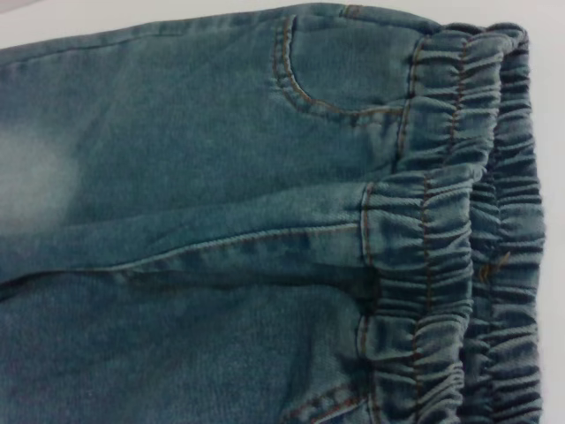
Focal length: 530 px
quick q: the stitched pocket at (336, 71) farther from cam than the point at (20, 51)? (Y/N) N
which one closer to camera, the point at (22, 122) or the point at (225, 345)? point at (225, 345)
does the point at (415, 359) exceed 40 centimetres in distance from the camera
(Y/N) N
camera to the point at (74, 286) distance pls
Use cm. 28.3
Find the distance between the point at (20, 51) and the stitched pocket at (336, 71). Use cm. 25.7
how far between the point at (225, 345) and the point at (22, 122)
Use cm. 23.0
